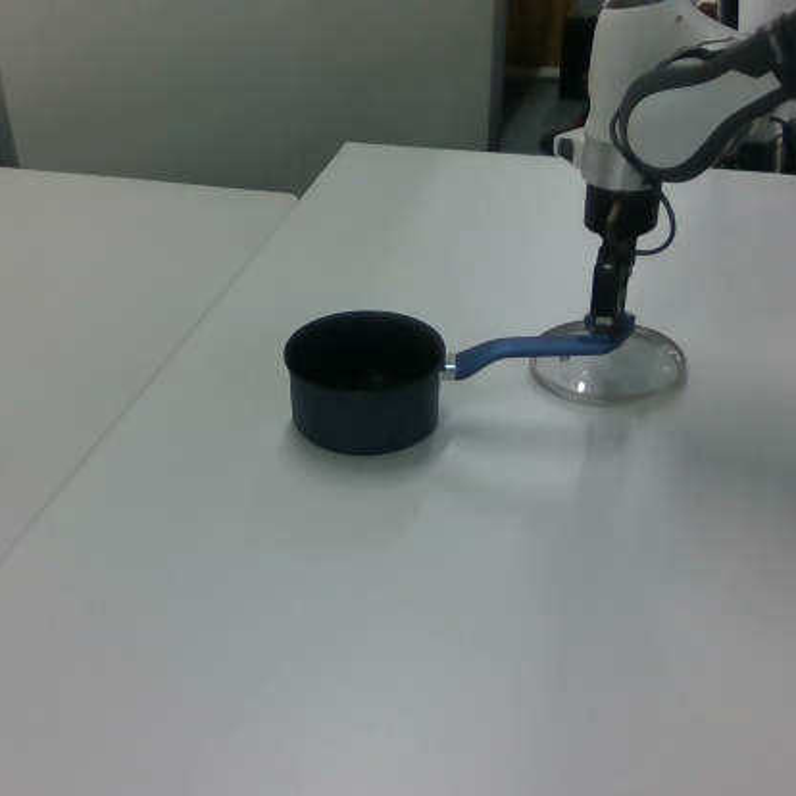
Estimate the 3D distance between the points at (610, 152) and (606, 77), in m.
0.073
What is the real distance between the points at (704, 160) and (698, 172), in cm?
1.4
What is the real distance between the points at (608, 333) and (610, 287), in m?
0.064
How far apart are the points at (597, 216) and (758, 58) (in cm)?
27.1
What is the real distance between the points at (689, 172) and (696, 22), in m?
0.153
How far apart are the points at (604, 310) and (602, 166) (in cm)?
15.1
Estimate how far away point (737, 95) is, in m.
0.972
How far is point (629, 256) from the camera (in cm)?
123.0
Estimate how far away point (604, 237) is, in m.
1.210
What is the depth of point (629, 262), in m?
1.231
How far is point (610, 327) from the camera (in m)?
1.255
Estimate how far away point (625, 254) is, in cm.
122.7
